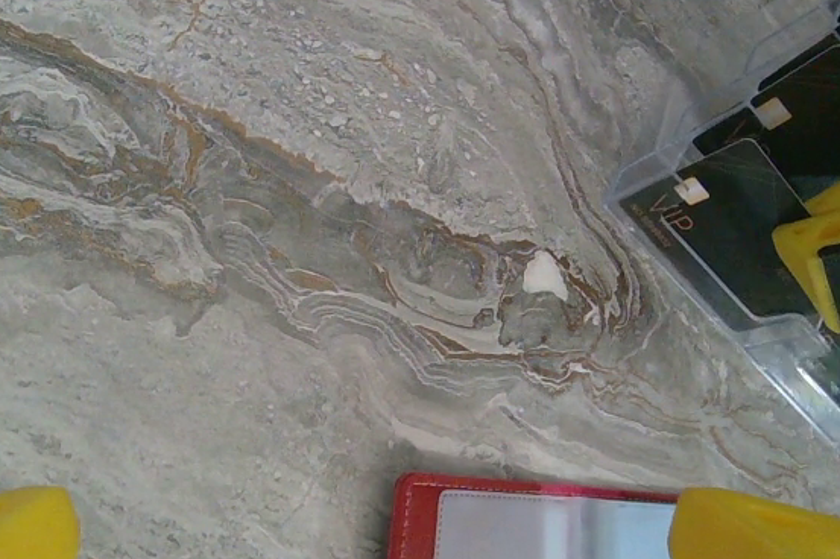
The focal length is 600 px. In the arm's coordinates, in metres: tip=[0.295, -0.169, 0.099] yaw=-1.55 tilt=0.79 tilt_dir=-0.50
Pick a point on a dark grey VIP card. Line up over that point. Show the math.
Dark grey VIP card: at (726, 228)
Going straight down, the gripper lands at: (239, 480)
Error right in the picture ≈ 0.178 m
Error up in the picture ≈ 0.089 m
Picture right, in the arm's axes = (cos(yaw), sin(yaw)) = (cos(-1.55), sin(-1.55)) = (0.021, -1.000)
Picture up, in the arm's axes = (-sin(yaw), cos(yaw)) = (1.000, 0.021)
Move = error right · picture right + error up · picture up = 0.178 · (0.021, -1.000) + 0.089 · (1.000, 0.021) = (0.093, -0.176) m
Goal = tip + move = (0.295, -0.169) + (0.093, -0.176) = (0.388, -0.345) m
Distance to move = √(0.093² + (-0.176)²) = 0.199 m
Lined up to begin with (within 0.02 m)? 0.199 ≥ 0.02, so no
